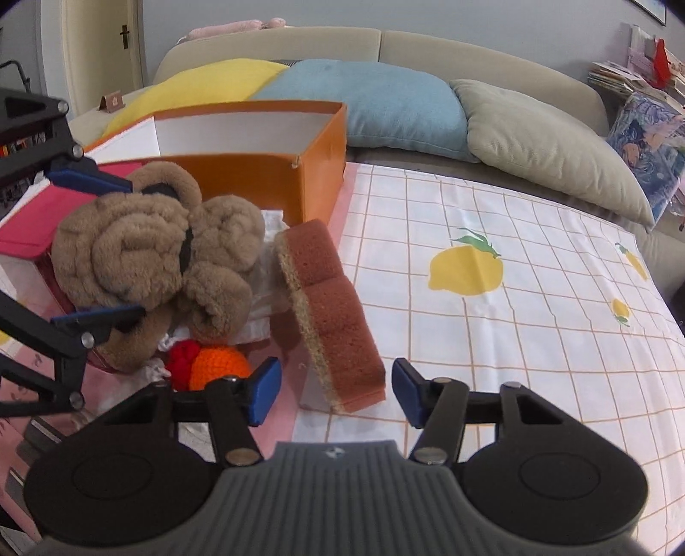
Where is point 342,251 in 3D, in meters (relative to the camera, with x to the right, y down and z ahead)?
(0.005, -0.037, 0.315)

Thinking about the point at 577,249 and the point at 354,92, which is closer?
the point at 577,249

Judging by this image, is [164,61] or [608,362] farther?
[164,61]

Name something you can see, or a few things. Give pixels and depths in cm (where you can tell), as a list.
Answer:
- pink box (38, 213)
- pink-brown scouring sponge (329, 316): 16.0 cm

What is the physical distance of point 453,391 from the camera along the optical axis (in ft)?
0.29

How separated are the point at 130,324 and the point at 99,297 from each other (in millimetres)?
30

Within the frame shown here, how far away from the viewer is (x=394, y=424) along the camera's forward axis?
0.19 meters

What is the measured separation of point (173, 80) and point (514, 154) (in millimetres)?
798

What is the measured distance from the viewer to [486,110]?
0.47m

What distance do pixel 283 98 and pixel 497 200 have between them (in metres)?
0.40

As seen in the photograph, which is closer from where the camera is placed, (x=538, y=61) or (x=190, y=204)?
(x=190, y=204)

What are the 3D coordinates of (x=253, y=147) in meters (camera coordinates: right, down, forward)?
(-0.115, -0.192, 0.398)

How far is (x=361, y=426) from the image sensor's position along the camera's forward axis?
0.622 ft

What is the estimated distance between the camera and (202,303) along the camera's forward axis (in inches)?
6.36

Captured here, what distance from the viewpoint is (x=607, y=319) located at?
10.07 inches

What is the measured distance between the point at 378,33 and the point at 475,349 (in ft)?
3.98

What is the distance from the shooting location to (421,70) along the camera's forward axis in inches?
36.38

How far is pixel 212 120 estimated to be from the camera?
14.80 inches
